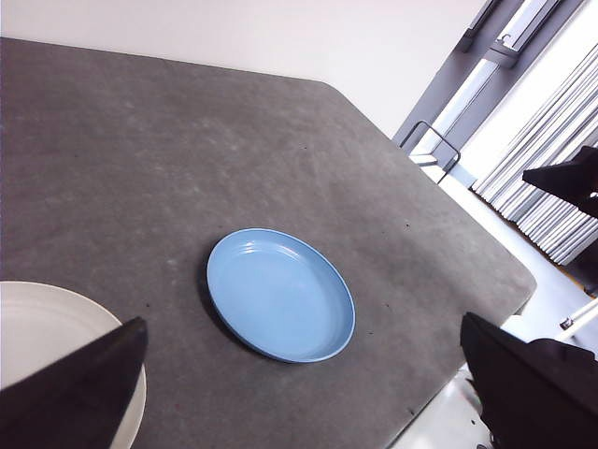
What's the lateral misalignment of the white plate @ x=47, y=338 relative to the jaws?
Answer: Left by 23 cm
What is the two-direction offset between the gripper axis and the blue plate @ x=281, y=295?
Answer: Left by 3 cm, then down by 20 cm
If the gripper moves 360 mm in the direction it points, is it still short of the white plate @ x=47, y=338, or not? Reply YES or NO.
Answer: NO
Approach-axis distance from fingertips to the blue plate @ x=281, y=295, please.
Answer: Around 37 cm
